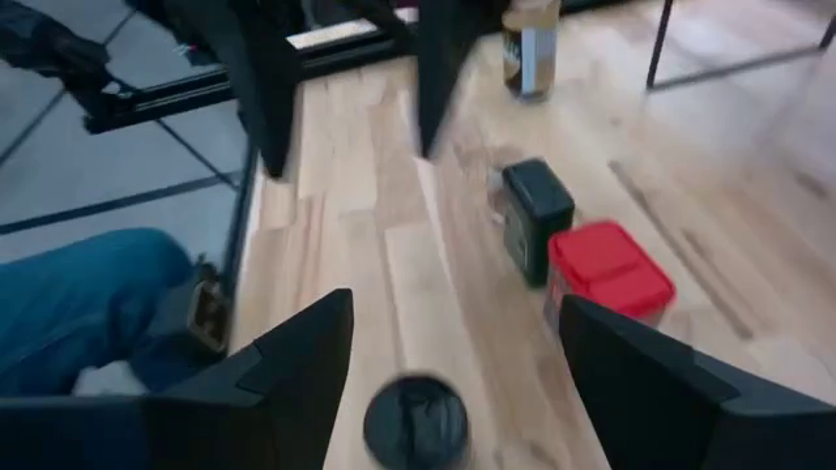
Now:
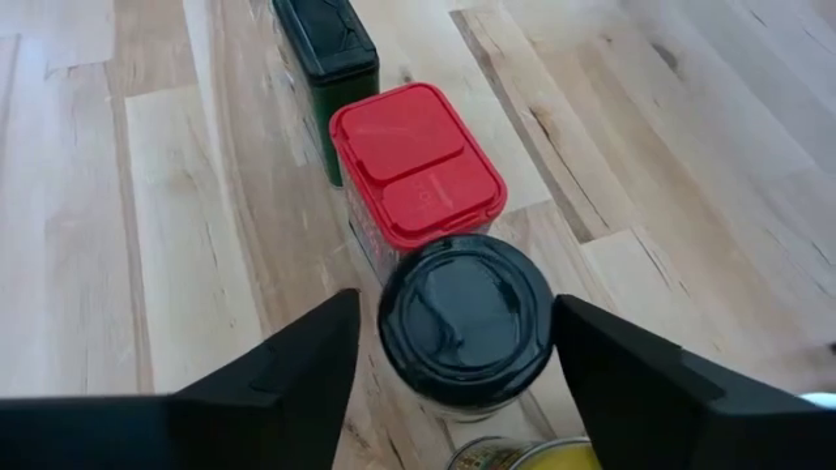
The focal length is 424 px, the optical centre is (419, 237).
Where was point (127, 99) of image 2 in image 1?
[386, 230]
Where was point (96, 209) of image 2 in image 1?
[371, 299]
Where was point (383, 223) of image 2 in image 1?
hidden
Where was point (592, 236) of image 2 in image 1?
[752, 333]
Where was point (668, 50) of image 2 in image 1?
[813, 181]
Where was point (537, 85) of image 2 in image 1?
[687, 214]
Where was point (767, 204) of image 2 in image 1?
out of view
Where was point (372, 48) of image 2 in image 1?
[570, 199]
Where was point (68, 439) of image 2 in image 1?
on the gripper
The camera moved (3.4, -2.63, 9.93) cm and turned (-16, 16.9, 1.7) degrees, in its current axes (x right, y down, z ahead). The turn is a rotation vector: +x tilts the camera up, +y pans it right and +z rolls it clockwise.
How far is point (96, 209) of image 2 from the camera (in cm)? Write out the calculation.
Same point in image 1: (371, 299)
Lens distortion: small
Corrected for the turn = (371, 299) rotated by (16, -16.9, -1.7) degrees = (236, 183)
Disparity in x = 236 − 96 = 140 px
Pixels from centre = 236 − 419 = -183 px
Depth = (focal length × move right − pixels from centre × move ahead) ÷ disparity = (424 × 3.4 − (-183) × 9.93) ÷ 140 = (1441.6 − (-1817.19)) ÷ 140 = 3258.79 ÷ 140 = 23.3 cm
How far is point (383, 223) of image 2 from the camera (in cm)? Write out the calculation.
Same point in image 1: hidden, so can't triangulate
Depth by eye ≈ 14.3 cm
